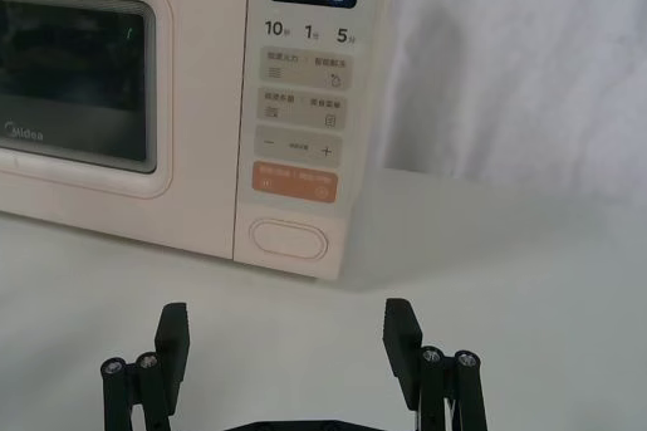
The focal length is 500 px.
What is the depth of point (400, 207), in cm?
51.1
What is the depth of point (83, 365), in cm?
29.9
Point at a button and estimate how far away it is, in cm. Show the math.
Position in the image: (302, 241)
Endpoints: (251, 231), (327, 246)
Size in pixels = √((327 - 251)² + (246 - 231)²) = 77 px
Physical size ≈ 5.7 cm
Depth = focal length · physical size / size in pixels = 500 · 5.7 / 77 = 37.0 cm
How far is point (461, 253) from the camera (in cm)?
44.3
